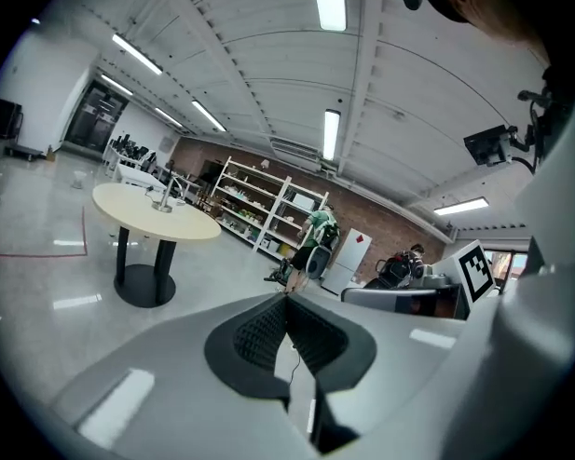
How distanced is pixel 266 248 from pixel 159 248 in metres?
2.693

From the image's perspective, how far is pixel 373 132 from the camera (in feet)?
5.751

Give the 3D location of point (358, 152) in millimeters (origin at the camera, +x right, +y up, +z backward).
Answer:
(1436, 1565, -2429)

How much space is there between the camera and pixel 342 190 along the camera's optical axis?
367.4 cm

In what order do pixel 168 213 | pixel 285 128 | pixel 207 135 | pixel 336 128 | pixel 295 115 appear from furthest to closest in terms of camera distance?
pixel 207 135, pixel 285 128, pixel 295 115, pixel 336 128, pixel 168 213

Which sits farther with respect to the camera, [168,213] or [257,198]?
[257,198]

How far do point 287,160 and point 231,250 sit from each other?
295.4 cm

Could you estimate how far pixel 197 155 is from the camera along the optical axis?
15.914ft

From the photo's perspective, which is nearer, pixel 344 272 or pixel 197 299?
pixel 197 299

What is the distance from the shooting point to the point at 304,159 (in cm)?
331.5

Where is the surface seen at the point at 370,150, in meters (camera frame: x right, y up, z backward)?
(1.556, 1.482, -2.179)

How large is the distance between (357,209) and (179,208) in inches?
151.81

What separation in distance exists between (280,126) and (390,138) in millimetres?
2308

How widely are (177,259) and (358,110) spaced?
10.015 feet

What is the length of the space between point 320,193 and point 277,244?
1.860 meters

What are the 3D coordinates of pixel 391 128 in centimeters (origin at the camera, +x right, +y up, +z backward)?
(152.4, 145.7, -147.9)

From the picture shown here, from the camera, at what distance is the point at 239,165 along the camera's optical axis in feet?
11.987

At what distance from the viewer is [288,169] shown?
4.023 meters

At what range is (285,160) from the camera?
3.940 meters

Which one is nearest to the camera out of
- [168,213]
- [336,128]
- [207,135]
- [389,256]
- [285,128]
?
[168,213]

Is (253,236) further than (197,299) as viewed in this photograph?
Yes

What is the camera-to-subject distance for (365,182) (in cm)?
342.9

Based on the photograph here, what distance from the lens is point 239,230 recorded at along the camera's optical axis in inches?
154.24
